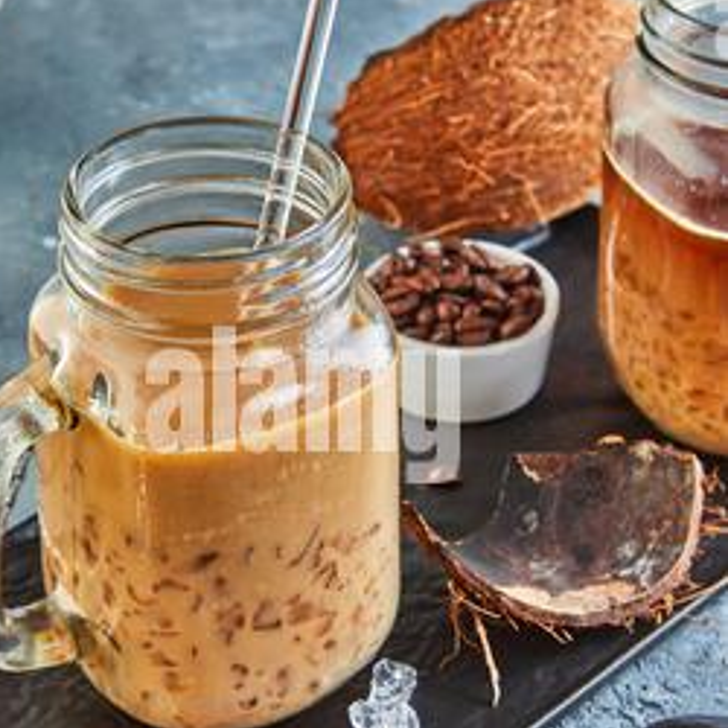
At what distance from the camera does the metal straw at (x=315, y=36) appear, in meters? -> 0.871
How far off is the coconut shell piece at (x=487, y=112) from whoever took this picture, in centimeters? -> 107.7
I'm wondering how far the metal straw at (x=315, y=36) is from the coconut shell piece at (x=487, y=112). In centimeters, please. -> 21.2
